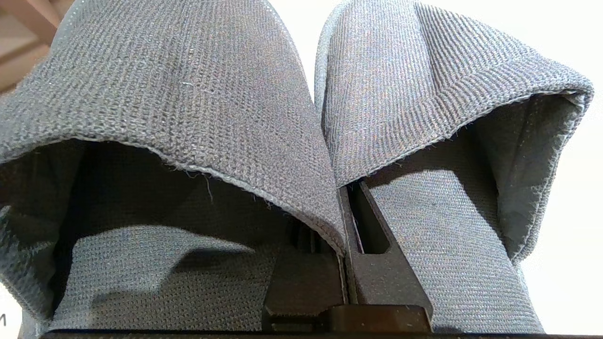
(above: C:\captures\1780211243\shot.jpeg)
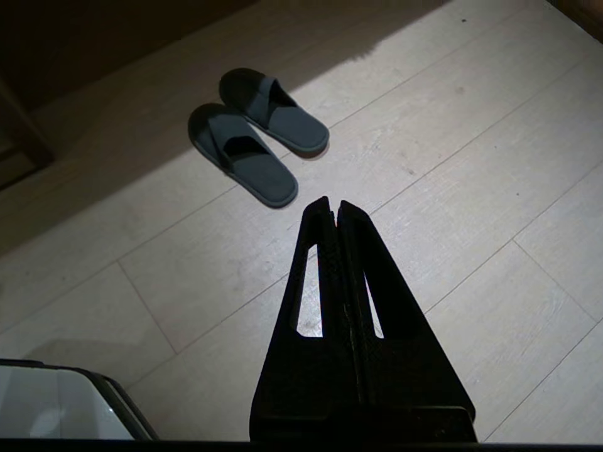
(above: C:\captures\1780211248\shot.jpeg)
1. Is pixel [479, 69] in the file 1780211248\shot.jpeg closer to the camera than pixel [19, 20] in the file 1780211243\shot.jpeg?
No
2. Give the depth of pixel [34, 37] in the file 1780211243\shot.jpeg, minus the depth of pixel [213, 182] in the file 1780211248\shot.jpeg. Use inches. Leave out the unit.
-8.3
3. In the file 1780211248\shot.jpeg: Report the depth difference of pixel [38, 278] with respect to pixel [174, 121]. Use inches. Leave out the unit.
-5.5
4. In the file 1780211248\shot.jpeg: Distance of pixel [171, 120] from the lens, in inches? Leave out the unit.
32.6
